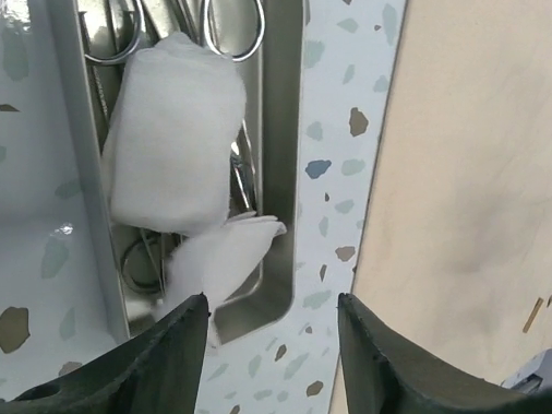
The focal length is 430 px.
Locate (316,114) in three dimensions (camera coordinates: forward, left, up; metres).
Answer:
(0.234, -0.023, 0.050)

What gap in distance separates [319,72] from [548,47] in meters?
0.275

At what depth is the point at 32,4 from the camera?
14.3 cm

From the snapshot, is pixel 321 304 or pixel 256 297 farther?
pixel 321 304

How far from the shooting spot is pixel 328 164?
25.2 cm

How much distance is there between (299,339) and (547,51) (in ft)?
1.099

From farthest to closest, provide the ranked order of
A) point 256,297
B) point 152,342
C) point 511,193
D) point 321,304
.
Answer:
point 511,193
point 321,304
point 256,297
point 152,342

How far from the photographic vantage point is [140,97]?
145 millimetres

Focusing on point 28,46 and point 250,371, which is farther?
point 250,371

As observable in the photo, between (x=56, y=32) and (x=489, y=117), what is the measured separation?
321mm

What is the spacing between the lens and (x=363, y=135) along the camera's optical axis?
263 millimetres

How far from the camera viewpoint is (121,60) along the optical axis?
0.155 metres

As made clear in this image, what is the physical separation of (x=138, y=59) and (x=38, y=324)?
115 millimetres

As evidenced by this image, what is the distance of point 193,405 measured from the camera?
124 millimetres

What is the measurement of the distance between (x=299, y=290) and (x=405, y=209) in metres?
0.104

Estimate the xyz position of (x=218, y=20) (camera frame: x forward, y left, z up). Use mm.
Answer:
(181, 24, 77)

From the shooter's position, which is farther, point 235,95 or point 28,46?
point 235,95

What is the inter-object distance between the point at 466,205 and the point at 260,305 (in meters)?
0.235

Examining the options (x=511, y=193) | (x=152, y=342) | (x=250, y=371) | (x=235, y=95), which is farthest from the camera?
(x=511, y=193)

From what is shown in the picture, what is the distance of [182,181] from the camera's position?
0.168 m

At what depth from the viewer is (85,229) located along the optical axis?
17.6 cm

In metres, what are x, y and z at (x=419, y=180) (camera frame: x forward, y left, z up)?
(0.312, -0.107, 0.019)

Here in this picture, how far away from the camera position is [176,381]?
0.103m
